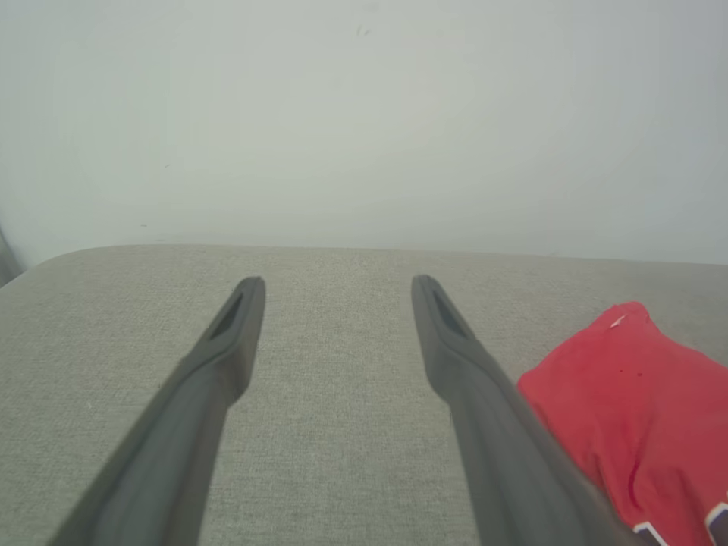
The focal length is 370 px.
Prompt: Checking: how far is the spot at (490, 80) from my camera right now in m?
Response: 0.556 m.

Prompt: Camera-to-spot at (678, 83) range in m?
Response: 0.569 m.

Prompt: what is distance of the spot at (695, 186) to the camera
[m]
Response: 0.661 m.

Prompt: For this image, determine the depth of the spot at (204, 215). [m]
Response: 0.653 m.

